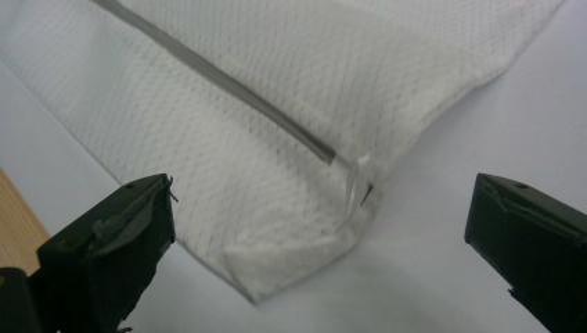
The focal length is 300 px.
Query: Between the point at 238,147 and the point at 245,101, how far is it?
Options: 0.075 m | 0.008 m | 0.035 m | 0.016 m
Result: 0.035 m
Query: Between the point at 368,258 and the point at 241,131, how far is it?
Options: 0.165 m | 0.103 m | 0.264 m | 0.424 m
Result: 0.103 m
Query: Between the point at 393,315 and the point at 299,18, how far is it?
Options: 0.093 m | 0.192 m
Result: 0.192 m
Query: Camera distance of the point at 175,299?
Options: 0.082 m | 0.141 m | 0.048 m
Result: 0.141 m
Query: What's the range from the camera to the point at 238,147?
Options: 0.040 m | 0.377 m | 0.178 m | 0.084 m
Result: 0.178 m
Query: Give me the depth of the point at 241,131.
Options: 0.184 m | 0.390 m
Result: 0.184 m
